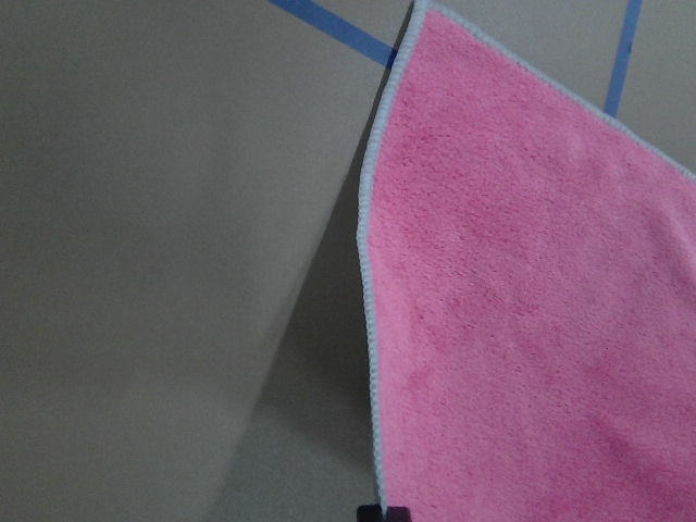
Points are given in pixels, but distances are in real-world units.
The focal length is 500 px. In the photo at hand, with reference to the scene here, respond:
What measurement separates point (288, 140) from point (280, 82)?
0.025 metres

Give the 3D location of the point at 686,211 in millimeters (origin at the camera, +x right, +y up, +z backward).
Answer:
(201, 31, -299)

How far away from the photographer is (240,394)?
0.665 ft

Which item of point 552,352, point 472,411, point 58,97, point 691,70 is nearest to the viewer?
point 58,97

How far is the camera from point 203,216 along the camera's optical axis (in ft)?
0.655

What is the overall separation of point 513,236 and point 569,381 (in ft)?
0.270

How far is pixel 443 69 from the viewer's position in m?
0.240

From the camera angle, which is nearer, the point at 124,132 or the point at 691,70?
the point at 124,132

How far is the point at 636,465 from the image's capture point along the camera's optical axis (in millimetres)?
279

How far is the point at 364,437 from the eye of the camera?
22.1cm

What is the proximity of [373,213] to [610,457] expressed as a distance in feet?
0.619

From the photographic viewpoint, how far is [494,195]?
24.6cm

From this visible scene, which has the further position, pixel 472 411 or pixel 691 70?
pixel 691 70

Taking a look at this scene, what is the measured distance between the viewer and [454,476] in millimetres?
218

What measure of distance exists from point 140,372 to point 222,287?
0.043m

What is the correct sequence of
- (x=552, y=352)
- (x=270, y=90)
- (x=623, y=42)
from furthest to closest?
(x=623, y=42), (x=552, y=352), (x=270, y=90)

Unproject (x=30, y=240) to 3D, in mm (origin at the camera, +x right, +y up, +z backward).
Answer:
(-112, 8, -177)

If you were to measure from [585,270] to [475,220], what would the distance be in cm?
7.4

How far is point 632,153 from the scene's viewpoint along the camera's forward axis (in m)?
0.285

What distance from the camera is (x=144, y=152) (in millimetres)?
192

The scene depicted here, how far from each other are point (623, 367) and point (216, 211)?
0.231 meters

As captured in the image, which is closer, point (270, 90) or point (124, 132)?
point (124, 132)

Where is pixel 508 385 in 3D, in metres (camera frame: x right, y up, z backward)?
(0.078, -0.060, -0.247)
